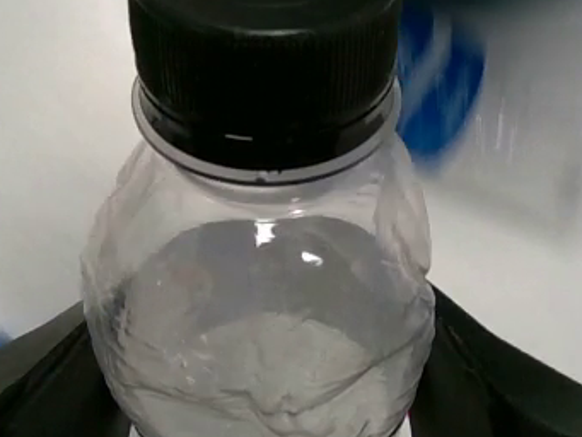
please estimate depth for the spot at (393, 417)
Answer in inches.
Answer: 4.3 inches
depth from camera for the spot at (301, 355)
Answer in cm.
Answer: 9.7 centimeters
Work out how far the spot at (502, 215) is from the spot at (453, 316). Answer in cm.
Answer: 25.5 centimeters
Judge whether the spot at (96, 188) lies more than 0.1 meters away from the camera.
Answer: yep
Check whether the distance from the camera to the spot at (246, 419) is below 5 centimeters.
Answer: nope
